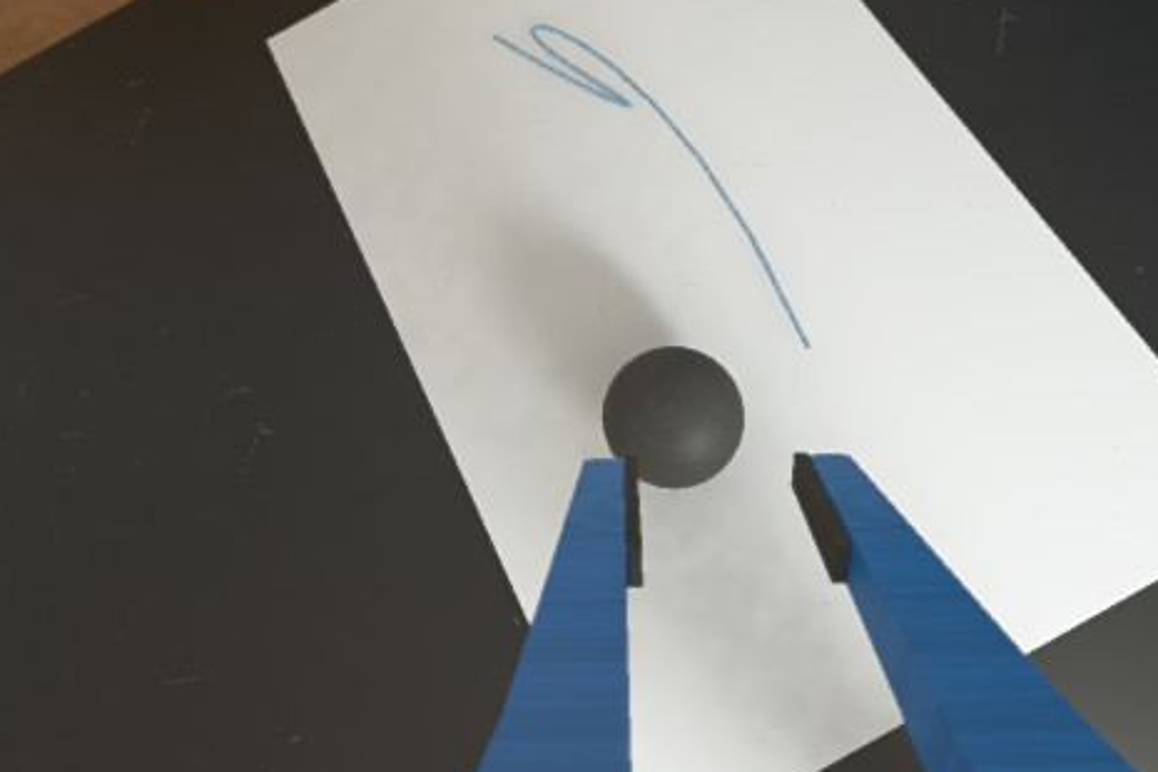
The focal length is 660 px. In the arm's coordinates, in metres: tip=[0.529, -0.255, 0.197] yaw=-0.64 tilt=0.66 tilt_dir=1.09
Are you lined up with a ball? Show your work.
Ball: pixel (673, 417)
Going straight down, the gripper lands at: (709, 489)
Error right in the image ≈ -0.013 m
Error up in the image ≈ 0.029 m
Image right, in the arm's axes = (cos(yaw), sin(yaw)) = (cos(-0.64), sin(-0.64)) = (0.802, -0.597)
Image up, in the arm's axes = (-sin(yaw), cos(yaw)) = (0.597, 0.802)
Move = error right × image right + error up × image up = -0.013 × (0.802, -0.597) + 0.029 × (0.597, 0.802) = (0.007, 0.031) m
New position = tip + move = (0.529, -0.255) + (0.007, 0.031) = (0.536, -0.224) m
Distance to move = √(0.007² + 0.031²) = 0.032 m
Lined up (within 0.02 m)? 0.032 ≥ 0.02, so no
